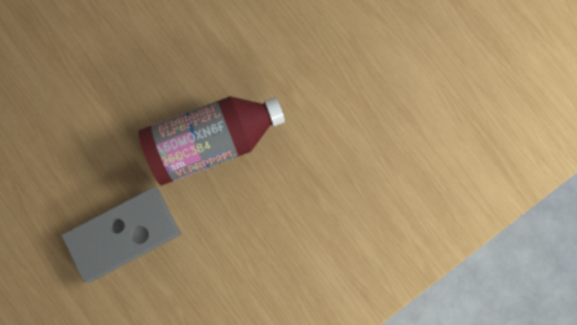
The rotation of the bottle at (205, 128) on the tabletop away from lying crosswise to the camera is 21 degrees.
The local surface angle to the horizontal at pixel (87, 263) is 0 degrees.
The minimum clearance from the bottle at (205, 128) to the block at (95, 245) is 0.8 cm.
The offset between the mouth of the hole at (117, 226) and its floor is 1.0 cm.
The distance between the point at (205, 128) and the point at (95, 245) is 17.6 cm.
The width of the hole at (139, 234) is 2.0 cm.
